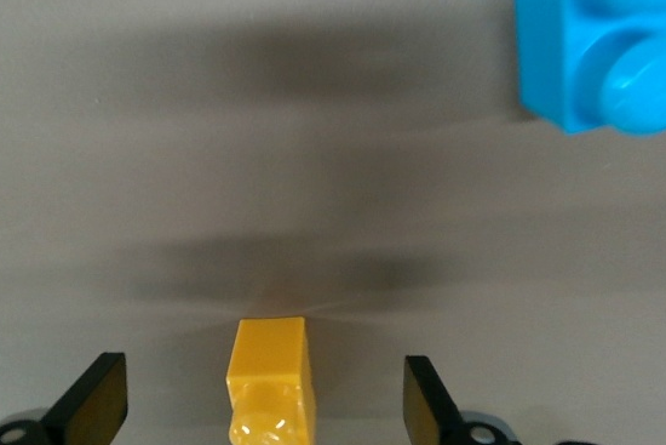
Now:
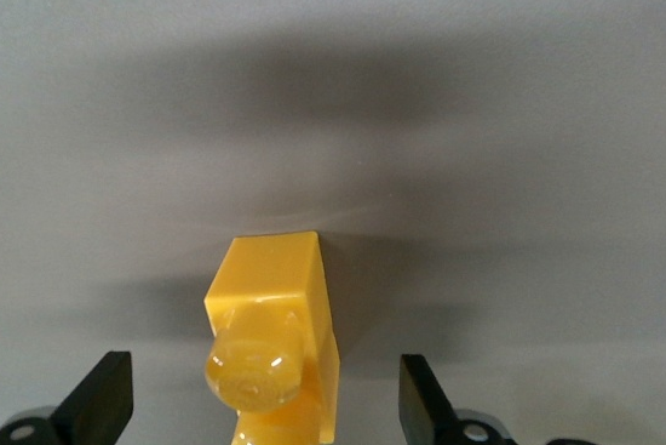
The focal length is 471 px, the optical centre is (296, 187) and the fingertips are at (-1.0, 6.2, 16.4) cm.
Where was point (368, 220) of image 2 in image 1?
[342, 309]
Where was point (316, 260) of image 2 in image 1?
[303, 340]
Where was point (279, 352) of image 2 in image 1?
[280, 418]
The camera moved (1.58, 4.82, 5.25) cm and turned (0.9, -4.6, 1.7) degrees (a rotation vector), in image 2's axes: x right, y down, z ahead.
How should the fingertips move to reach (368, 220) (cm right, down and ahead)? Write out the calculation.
Match in image 1: (342, 309)
Lens distortion: small
Corrected for the turn = (342, 309) rotated by (-0.9, 4.6, -1.7) degrees = (385, 316)
Shift in y = 316 − 220 = 96 px
Pixels from centre = 316 − 187 = 129 px
Depth = (focal length × move down − pixels from centre × move ahead) ÷ shift = (471 × 4.82 − 129 × 5.25) ÷ 96 = (2270.22 − 677.25) ÷ 96 = 1592.97 ÷ 96 = 16.6 cm
Right of the camera = (x − centre x) × depth ÷ focal length = (368 − 296) × 16.6 ÷ 471 = 2.5 cm
Down from the camera = (y − centre y) × depth ÷ focal length = (220 − 187) × 16.6 ÷ 471 = 1.2 cm
Offset = (right, down, depth) − fingertips = (2.5, 1.2, 16.6) − (-1.0, 6.2, 16.4) = (3.5, -5.0, 0.2) cm
Would the fingertips close on that exact spot? no
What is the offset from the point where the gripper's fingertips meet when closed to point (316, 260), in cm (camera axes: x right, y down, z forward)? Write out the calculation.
Match in image 1: (303, 340)
Lens distortion: small
Corrected for the turn = (303, 340) rotated by (-0.9, 4.6, -1.7) degrees = (346, 348)
Shift in y = 348 − 260 = 88 px
Pixels from centre = 348 − 187 = 161 px
Depth = (focal length × move down − pixels from centre × move ahead) ÷ shift = (471 × 4.82 − 161 × 5.25) ÷ 88 = (2270.22 − 845.25) ÷ 88 = 1424.97 ÷ 88 = 16.2 cm
Right of the camera = (x − centre x) × depth ÷ focal length = (316 − 296) × 16.2 ÷ 471 = 0.7 cm
Down from the camera = (y − centre y) × depth ÷ focal length = (260 − 187) × 16.2 ÷ 471 = 2.5 cm
Offset = (right, down, depth) − fingertips = (0.7, 2.5, 16.2) − (-1.0, 6.2, 16.4) = (1.7, -3.7, -0.2) cm
Would the fingertips close on that exact spot? no
